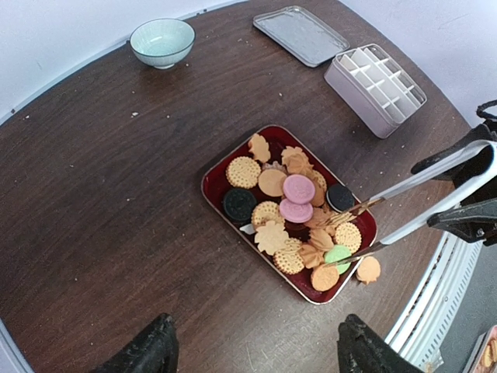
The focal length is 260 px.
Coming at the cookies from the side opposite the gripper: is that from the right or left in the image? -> Right.
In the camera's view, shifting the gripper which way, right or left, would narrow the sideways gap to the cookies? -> Right.
